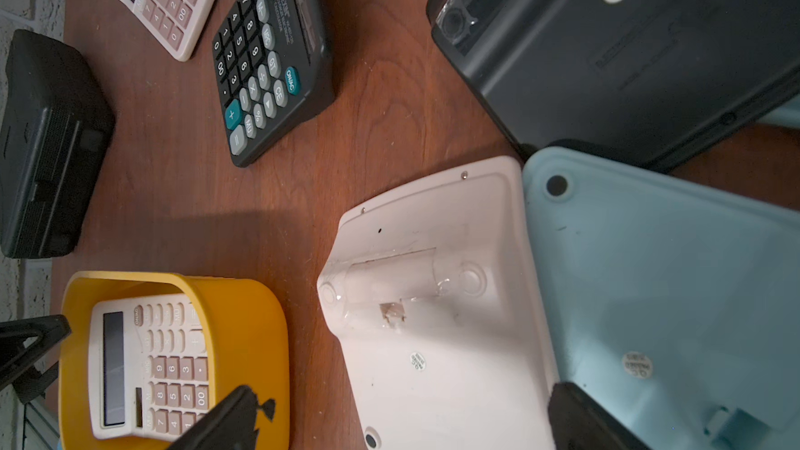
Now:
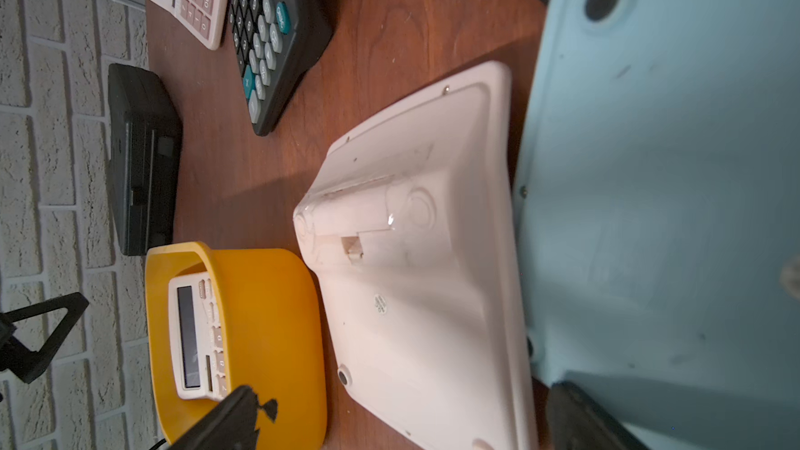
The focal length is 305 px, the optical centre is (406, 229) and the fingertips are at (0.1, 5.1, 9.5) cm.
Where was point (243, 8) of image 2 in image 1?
[237, 46]
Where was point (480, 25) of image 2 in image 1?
[468, 144]
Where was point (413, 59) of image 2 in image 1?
[410, 148]
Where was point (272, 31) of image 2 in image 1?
[277, 86]
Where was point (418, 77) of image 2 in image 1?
[413, 165]
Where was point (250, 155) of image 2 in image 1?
[218, 179]
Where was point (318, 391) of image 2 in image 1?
[285, 415]
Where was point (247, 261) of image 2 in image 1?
[225, 292]
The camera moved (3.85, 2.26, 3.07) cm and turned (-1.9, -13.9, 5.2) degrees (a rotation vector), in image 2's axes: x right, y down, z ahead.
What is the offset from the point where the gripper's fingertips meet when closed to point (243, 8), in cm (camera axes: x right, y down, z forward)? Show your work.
In image 1: (237, 46)
Lens distortion: small
Corrected for the turn = (237, 46) rotated by (1.9, 13.9, -5.2) degrees = (307, 63)
Parallax in x = 307 - 243 = 64 px
Pixels from centre = 307 - 406 = -99 px
Depth = (focal length * move right - pixels from centre * move ahead) / parallax = (305 * 3.85 - (-99) * 3.07) / 64 = (1174.25 - (-303.93)) / 64 = 1478.18 / 64 = 23.1 cm
Right of the camera ≈ -12.4 cm
Down from the camera ≈ -15.7 cm
From the fingertips = (right, down, depth) - fingertips = (-12.4, -15.7, 23.1) - (0.1, 5.1, 9.5) = (-12.5, -20.8, 13.6) cm
Between the fingers? no
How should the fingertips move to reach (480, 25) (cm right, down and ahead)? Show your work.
In image 1: (468, 144)
Lens distortion: small
Corrected for the turn = (468, 144) rotated by (1.9, 13.9, -5.2) degrees = (542, 116)
Parallax in y = 116 - 25 = 91 px
Pixels from centre = 116 - 229 = -113 px
Depth = (focal length * move down - pixels from centre * move ahead) / parallax = (305 * 2.26 - (-113) * 3.07) / 91 = (689.3 - (-346.91)) / 91 = 1036.21 / 91 = 11.4 cm
Right of the camera ≈ 2.8 cm
Down from the camera ≈ -7.1 cm
From the fingertips = (right, down, depth) - fingertips = (2.8, -7.1, 11.4) - (0.1, 5.1, 9.5) = (2.7, -12.2, 1.9) cm
Between the fingers? no
